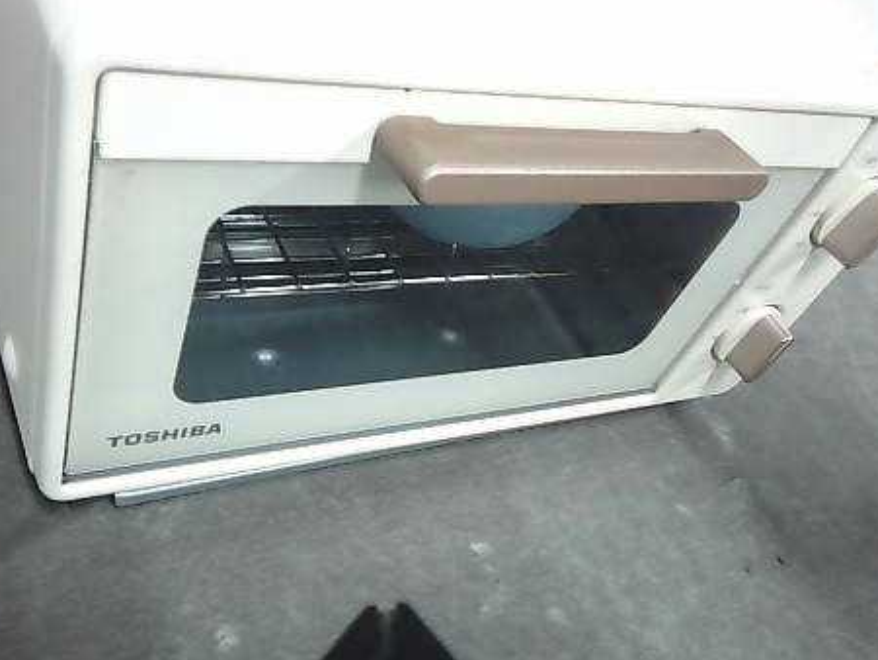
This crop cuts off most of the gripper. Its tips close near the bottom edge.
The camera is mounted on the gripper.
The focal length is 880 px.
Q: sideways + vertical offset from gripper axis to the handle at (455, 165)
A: Right 0.6 in, then up 2.0 in
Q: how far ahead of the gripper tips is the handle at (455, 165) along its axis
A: 5.4 in
